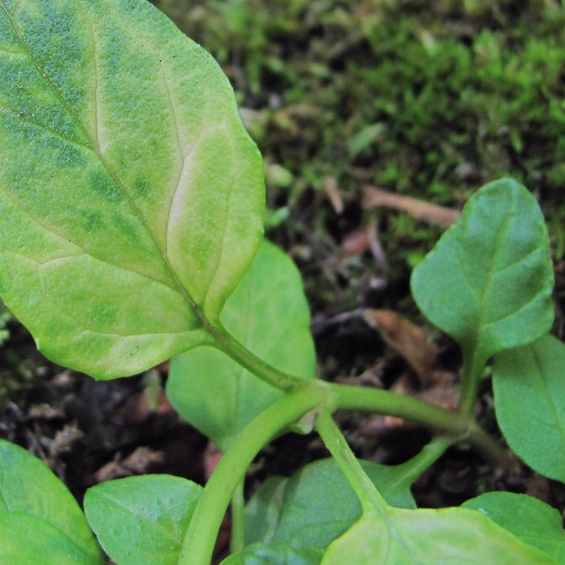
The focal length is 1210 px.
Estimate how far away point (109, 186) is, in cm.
11.8
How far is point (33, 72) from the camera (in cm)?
11.9
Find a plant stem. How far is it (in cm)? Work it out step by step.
Position in the image: (419, 414)
Edge pixels: (319, 383), (509, 455)
Size in pixels = √((509 − 319)² + (455 − 383)²) = 203 px
True size ≈ 2.2 cm
Distance = focal length × true size / size in pixels = 1210 × 2.2 / 203 = 13.1 cm
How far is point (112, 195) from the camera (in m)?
0.12
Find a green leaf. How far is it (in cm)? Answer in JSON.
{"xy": [92, 160], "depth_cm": 11.8}
